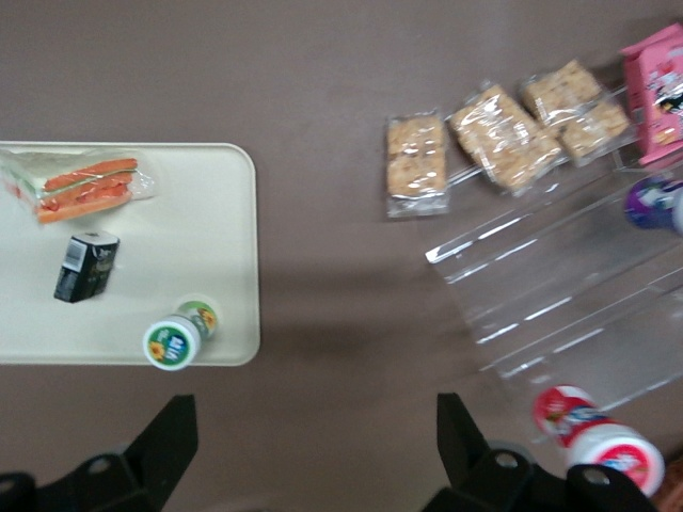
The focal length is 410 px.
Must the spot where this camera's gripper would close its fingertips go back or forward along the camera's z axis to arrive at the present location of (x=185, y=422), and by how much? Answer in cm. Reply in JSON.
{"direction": "back", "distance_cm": 2.3}

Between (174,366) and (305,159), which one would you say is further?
(305,159)

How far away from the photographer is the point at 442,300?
0.503m

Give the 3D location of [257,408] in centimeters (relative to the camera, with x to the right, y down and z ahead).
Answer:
(-11.3, 19.4, 52.6)

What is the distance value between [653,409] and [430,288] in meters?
0.337

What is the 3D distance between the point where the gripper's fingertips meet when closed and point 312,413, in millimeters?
402

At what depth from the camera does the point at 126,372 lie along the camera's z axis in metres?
0.517

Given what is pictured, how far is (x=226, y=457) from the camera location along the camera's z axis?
53.7 centimetres

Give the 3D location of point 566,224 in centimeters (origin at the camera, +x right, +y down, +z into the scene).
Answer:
(26.1, -3.8, 48.6)

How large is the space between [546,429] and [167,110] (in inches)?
19.70

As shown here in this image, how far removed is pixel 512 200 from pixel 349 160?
0.646 ft

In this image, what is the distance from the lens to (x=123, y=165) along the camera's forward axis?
0.458 meters

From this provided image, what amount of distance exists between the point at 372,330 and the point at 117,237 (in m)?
0.326

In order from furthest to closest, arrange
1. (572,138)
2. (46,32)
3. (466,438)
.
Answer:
(46,32) → (572,138) → (466,438)

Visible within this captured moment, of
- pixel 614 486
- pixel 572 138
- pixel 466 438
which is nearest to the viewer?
pixel 614 486

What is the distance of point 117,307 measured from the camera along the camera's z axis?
50.1 cm

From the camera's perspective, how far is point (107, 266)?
0.477 m

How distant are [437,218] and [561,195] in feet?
0.488

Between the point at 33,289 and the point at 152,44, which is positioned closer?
the point at 152,44

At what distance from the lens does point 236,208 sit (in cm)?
48.1

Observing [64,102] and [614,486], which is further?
[64,102]

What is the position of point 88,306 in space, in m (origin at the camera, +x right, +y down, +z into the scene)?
(-0.317, 0.062, 0.500)

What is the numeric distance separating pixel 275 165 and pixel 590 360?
457mm

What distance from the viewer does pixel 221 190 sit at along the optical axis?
1.567ft

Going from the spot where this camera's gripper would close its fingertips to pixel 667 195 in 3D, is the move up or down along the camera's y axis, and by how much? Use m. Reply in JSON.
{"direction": "up", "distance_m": 0.104}

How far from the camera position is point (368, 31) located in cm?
45.2

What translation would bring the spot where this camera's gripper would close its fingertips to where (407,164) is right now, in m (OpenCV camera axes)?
(0.075, -0.151, 0.283)
